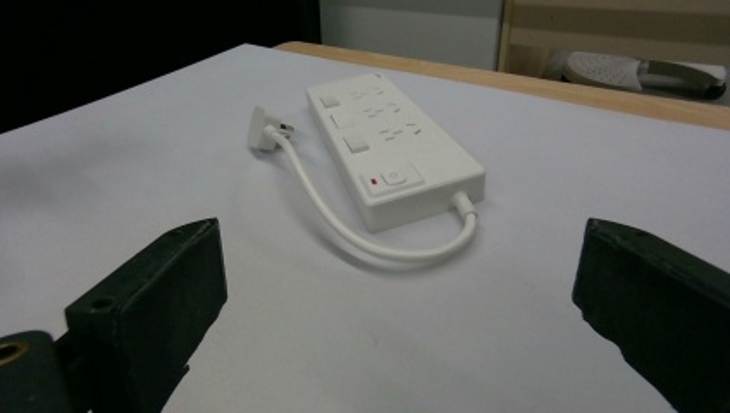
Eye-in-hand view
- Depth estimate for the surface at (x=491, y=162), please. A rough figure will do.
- 12 inches
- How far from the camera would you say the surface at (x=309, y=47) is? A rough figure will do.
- 26 inches
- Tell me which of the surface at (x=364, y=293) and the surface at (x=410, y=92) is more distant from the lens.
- The surface at (x=410, y=92)
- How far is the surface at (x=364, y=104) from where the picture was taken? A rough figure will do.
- 14 inches
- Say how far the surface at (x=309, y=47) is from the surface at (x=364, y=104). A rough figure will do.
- 15 inches
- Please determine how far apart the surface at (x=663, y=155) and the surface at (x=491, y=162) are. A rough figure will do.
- 5 inches
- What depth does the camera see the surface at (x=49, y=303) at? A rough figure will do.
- 9 inches
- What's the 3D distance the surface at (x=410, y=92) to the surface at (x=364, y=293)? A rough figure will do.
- 11 inches
